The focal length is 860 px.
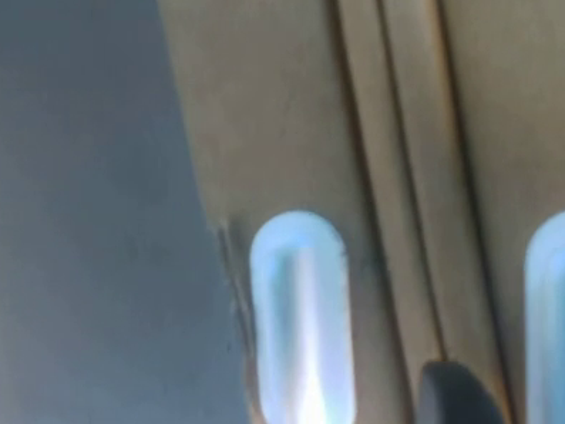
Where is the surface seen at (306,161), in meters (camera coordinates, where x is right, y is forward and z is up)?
(0.004, 0.128, 0.007)

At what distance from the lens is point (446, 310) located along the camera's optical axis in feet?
0.40

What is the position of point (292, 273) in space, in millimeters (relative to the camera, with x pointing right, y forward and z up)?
(1, 127, -9)

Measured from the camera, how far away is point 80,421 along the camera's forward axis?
0.519 feet

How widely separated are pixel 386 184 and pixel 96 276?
5.7 cm

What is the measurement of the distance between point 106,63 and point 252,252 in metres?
0.04

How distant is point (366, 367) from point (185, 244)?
36 millimetres

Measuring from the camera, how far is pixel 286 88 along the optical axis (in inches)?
5.02

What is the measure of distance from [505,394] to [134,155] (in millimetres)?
70

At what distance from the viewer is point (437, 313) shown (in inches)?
4.85

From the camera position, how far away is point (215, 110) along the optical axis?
0.435 ft

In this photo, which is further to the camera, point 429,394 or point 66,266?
point 66,266

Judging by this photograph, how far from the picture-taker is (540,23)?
11.4 cm

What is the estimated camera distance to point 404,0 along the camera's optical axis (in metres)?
0.12

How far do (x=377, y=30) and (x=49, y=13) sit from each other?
2.30 inches

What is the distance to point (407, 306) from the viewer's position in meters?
0.12

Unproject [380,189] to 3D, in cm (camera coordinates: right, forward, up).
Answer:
(1.4, 12.4, 0.3)

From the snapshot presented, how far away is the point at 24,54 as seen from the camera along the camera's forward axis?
14.9cm

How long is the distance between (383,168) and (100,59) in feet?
0.17
